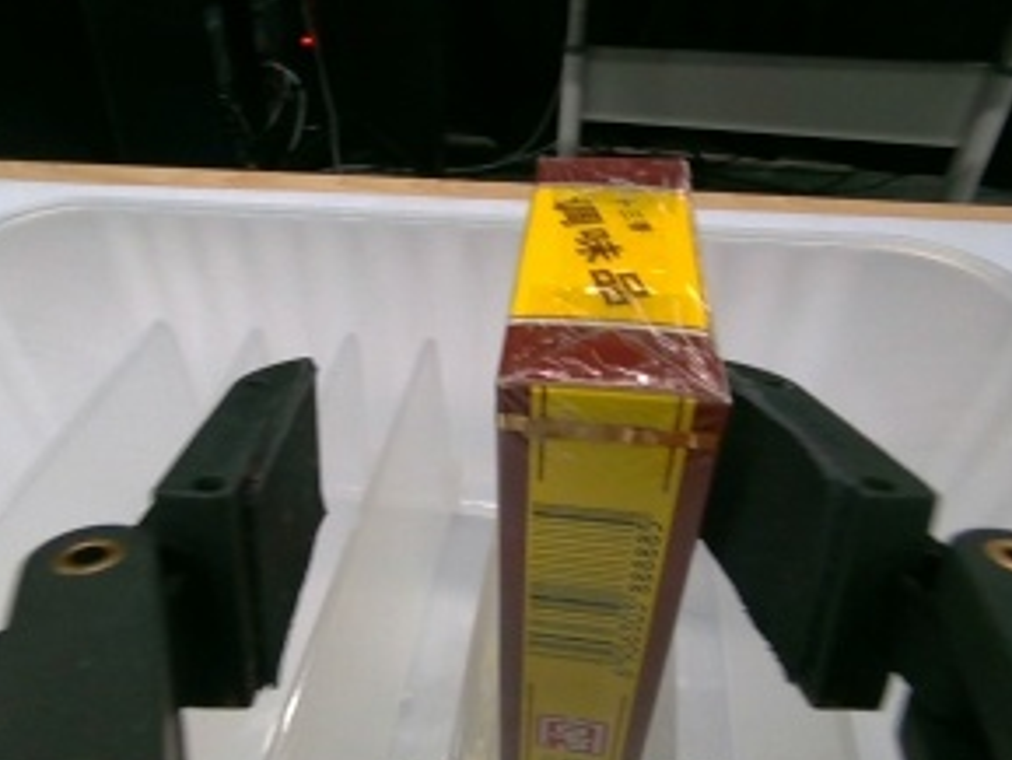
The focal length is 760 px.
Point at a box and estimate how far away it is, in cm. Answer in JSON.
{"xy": [611, 404], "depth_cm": 7.9}
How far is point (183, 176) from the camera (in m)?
0.481
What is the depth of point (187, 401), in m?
0.217
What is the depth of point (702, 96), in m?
1.546
